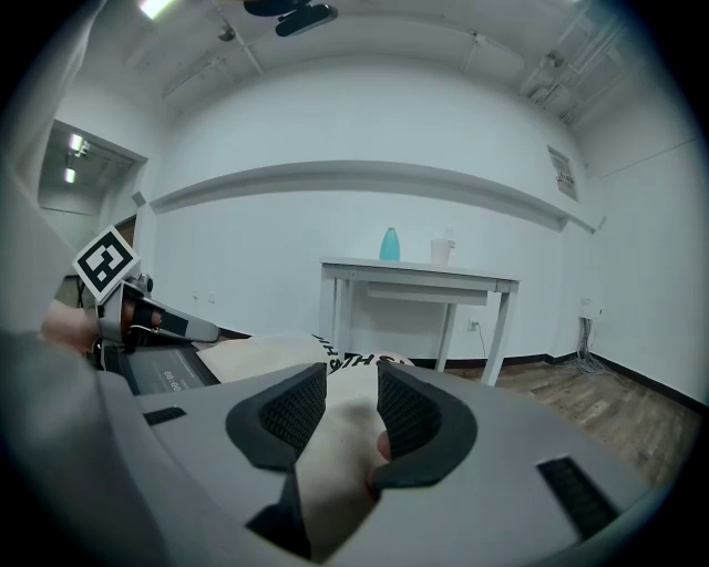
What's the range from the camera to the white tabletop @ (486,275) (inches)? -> Approx. 20.3 in
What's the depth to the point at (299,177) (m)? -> Approx. 1.185 m
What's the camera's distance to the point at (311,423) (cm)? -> Approx. 8.8 cm
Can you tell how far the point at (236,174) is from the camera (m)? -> Approx. 1.125 m
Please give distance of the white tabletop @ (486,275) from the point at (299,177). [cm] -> Approx. 139.4 cm
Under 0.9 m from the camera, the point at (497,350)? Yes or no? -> Yes
